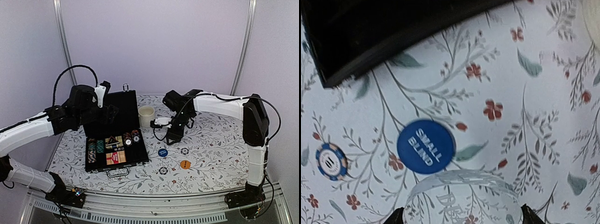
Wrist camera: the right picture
Give an estimate of the distance between the surface at (377,219) and the surface at (545,153). (in cm) No need to be exact. 18 cm
Could you tell me how far apart the surface at (506,191) and the surface at (521,142) really are in cm? No need to be exact. 9 cm
How far does the surface at (514,98) lie from the point of view of this shot in cm? No need to be exact. 16 cm
Checking: how far is the surface at (377,219) from my camera right now in cm? No need to be exact. 17 cm
Tell me the distance from the viewpoint to the surface at (321,175). (in cm) No need to be exact. 17 cm
Looking at this photo, is the surface at (349,63) or the surface at (545,153) farther from where the picture was taken? the surface at (545,153)
What's the camera depth reading for the surface at (506,191) in cm? No need to be exact. 8 cm
